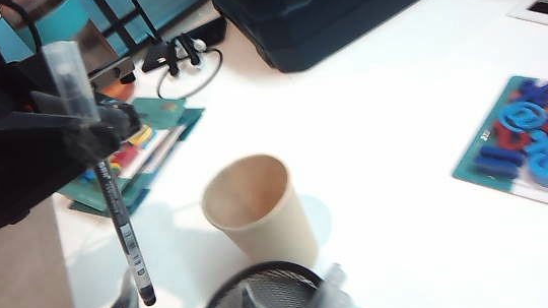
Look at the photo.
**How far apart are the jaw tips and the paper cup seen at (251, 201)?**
Around 30.4 cm, I'd say.

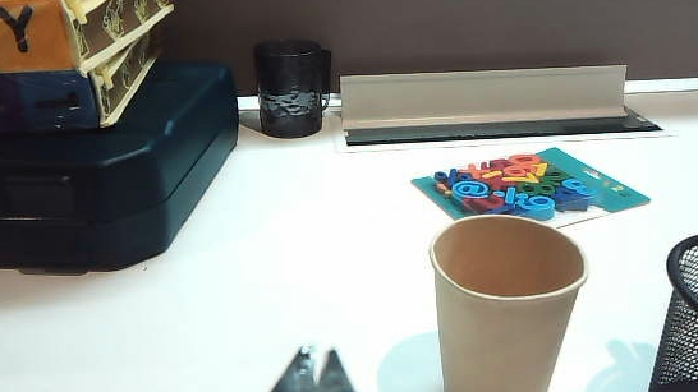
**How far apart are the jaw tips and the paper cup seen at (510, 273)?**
Around 24.5 cm, I'd say.

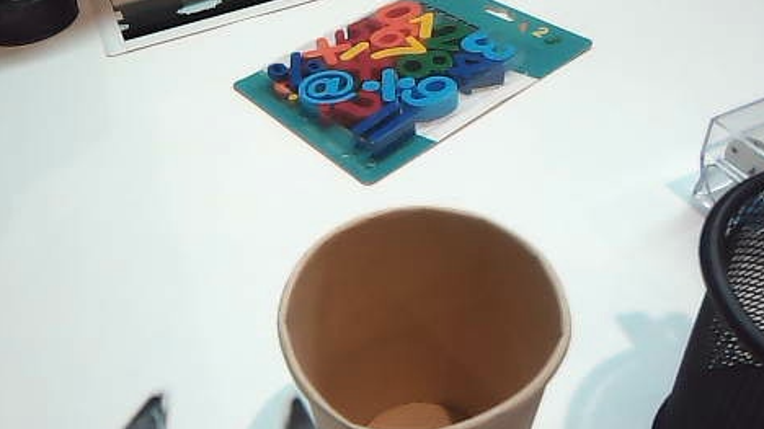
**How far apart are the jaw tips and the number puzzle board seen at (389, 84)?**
Around 33.2 cm, I'd say.

